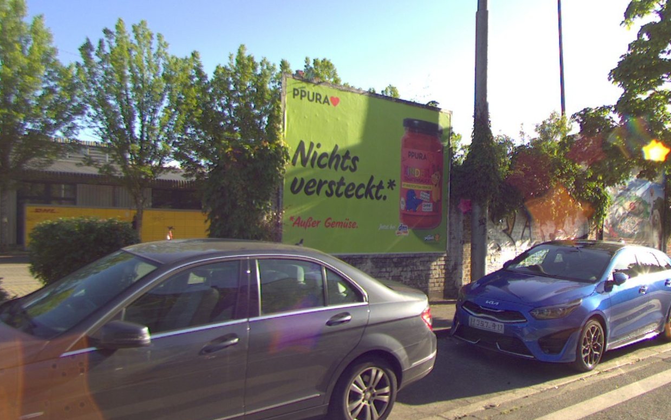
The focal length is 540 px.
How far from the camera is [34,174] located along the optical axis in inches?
1065

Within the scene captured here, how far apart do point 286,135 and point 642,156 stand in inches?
291

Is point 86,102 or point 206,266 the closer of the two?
point 206,266

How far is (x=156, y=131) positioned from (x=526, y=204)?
1656 cm

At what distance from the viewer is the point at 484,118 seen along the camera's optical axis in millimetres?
10163

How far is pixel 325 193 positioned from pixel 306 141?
2.81ft

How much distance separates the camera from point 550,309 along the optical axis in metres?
5.89

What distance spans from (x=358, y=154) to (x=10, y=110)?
66.0 ft

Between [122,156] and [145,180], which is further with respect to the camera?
[145,180]

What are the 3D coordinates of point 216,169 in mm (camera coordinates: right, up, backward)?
(-1702, 550, -8031)

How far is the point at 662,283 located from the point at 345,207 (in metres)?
4.85

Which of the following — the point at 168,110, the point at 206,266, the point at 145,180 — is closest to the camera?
the point at 206,266

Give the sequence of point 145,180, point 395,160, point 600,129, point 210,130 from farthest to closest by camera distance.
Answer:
point 145,180
point 210,130
point 600,129
point 395,160

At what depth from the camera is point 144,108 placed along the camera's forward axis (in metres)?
23.5

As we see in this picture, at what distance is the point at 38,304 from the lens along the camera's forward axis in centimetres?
368

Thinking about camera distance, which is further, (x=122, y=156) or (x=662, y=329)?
(x=122, y=156)

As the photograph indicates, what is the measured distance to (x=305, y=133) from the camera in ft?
27.6

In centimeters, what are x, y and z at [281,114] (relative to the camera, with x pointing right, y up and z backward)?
(-77, 136, -813)

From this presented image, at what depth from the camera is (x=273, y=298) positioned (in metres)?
4.72

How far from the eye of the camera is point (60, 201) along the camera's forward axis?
2781 centimetres

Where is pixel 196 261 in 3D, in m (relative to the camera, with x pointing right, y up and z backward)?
(-0.91, -0.33, -3.64)

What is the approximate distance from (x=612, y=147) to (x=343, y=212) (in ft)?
17.8

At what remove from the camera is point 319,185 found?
8520 millimetres
